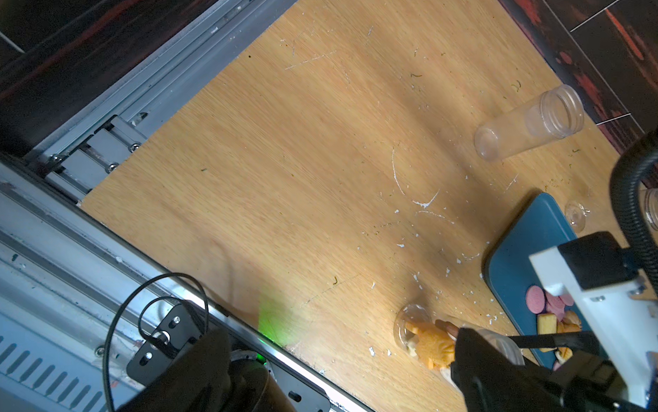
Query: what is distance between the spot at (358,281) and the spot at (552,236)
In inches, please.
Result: about 15.5 inches
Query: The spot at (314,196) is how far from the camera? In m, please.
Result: about 0.310 metres
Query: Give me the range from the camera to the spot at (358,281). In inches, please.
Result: about 12.3 inches
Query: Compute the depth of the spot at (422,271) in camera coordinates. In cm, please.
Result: about 34.1 centimetres
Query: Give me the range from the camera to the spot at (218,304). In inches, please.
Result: about 10.5 inches
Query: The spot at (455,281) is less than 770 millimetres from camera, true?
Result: yep
